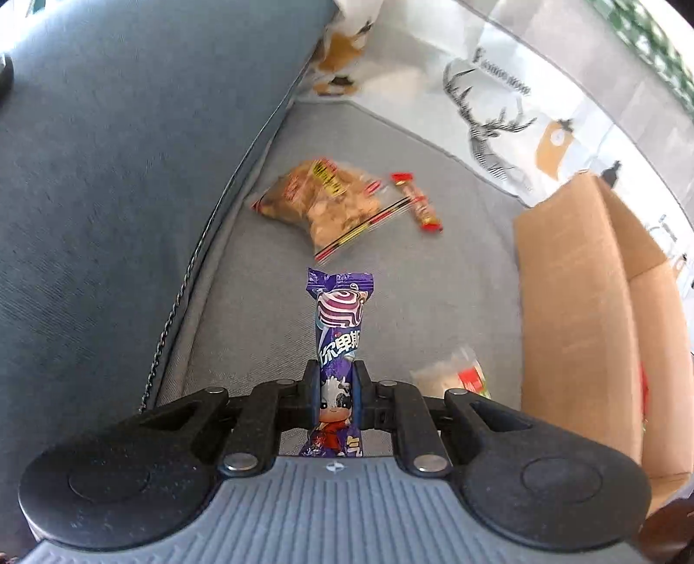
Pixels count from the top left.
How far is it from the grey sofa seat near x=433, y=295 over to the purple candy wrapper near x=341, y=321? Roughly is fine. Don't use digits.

Fifteen centimetres

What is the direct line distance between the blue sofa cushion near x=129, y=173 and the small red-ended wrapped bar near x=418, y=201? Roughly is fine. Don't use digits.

Twenty-six centimetres

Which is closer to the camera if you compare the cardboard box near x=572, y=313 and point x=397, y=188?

The cardboard box near x=572, y=313

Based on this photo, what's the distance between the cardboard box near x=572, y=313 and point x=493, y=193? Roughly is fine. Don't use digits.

Twenty centimetres

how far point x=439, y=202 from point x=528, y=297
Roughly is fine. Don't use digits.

Fourteen centimetres

